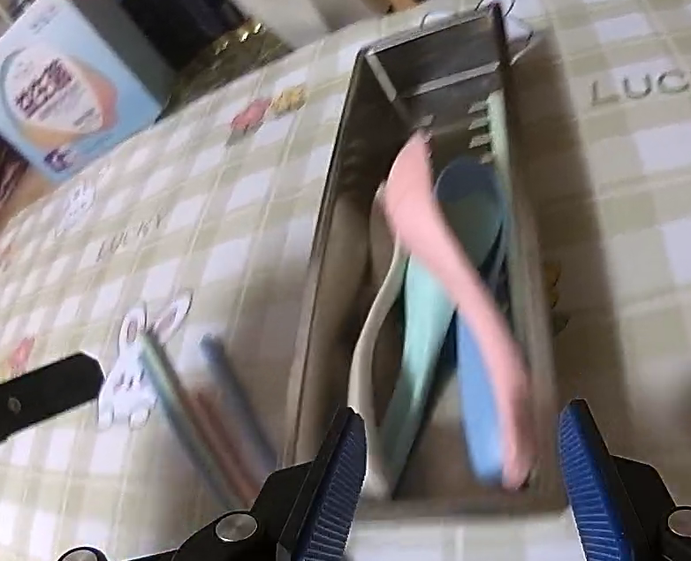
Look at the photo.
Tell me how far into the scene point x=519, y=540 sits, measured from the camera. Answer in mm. 162 millimeters.
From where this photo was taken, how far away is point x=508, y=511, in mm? 136 millimeters.
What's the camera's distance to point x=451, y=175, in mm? 242 millimeters.
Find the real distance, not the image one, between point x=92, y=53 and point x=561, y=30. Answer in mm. 546 millimeters.
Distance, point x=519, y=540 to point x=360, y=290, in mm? 128 millimeters.
